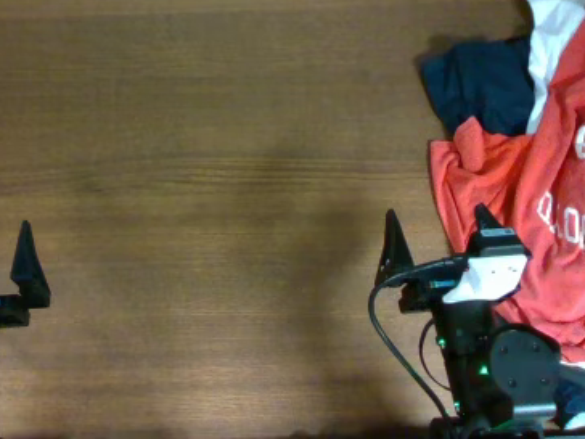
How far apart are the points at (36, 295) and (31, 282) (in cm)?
2.1
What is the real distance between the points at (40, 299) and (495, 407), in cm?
43.0
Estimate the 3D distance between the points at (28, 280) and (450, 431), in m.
0.41
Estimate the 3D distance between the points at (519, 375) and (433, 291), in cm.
11.7
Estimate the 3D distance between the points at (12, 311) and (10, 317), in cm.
2.2
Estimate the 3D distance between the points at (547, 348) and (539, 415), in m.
0.06
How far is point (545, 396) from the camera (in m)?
0.59
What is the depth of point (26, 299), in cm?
73.7
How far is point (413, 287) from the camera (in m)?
0.70
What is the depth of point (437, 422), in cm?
72.0
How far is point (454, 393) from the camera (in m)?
0.69
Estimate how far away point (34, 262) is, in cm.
75.6
